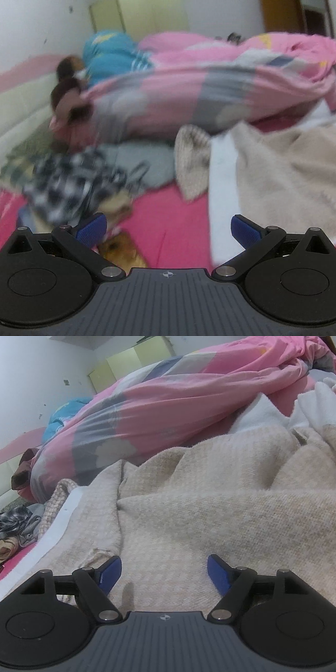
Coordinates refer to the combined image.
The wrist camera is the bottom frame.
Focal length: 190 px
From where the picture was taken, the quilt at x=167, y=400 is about 36.7 cm away.
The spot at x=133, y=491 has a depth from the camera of 34.7 cm.
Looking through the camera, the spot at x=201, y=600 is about 11.7 cm away.
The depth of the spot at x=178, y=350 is 173.4 cm.
